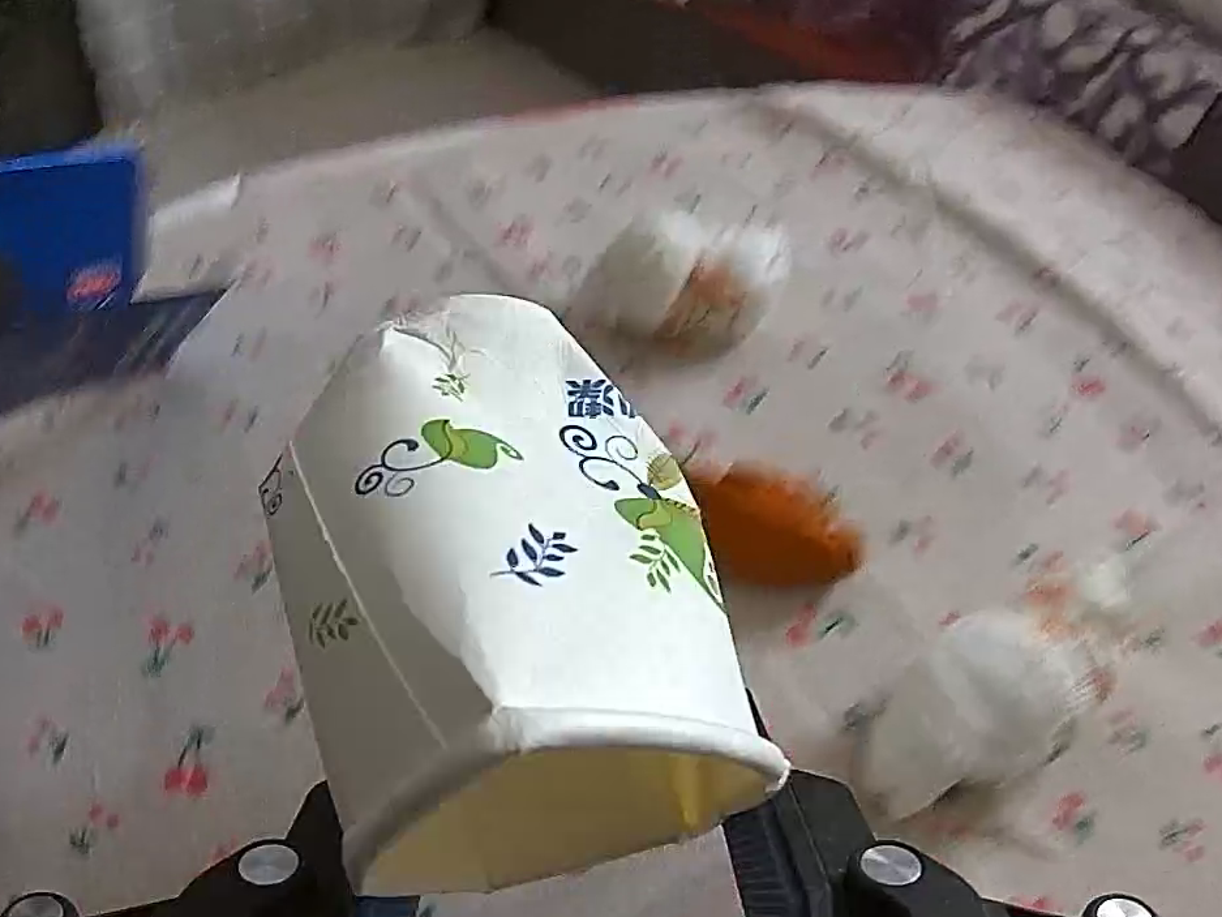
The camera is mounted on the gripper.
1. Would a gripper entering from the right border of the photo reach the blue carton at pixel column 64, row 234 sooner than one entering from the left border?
no
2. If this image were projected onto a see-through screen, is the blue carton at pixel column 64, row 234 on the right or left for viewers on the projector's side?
left
